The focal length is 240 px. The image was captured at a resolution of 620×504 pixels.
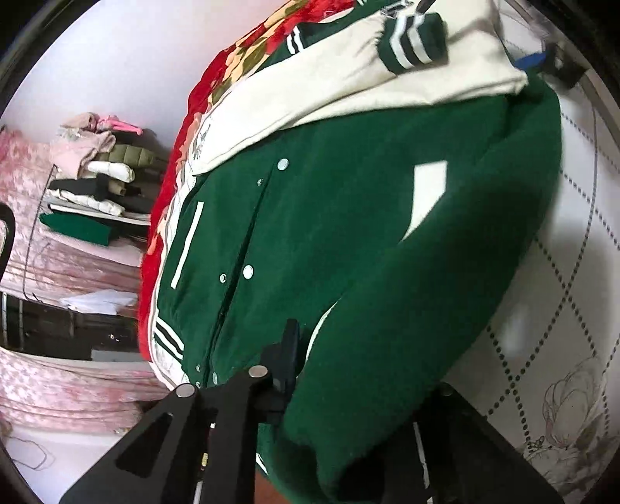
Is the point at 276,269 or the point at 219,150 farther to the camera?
the point at 219,150

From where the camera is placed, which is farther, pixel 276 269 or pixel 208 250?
pixel 208 250

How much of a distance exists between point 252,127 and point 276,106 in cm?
5.0

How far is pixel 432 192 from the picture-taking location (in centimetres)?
13.6

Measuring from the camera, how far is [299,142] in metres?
0.24

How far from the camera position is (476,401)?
90mm

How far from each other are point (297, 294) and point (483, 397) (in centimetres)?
15.5

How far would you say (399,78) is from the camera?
0.524 ft

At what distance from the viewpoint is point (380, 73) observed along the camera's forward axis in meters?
0.17

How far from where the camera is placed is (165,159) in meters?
1.59

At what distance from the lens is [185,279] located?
35.1cm

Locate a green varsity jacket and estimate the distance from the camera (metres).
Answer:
(330, 248), 0.180 metres

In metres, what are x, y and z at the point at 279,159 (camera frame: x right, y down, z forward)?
(-0.035, -0.119, 0.258)

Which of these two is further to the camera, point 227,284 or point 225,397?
point 227,284

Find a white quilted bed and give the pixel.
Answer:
[574, 271]

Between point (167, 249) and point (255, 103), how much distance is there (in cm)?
36.9

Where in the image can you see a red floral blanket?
[163,217]

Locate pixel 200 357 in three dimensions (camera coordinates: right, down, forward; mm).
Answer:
(-144, 126, 271)

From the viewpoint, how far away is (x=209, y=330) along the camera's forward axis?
0.27 metres

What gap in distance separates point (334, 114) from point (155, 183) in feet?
6.10
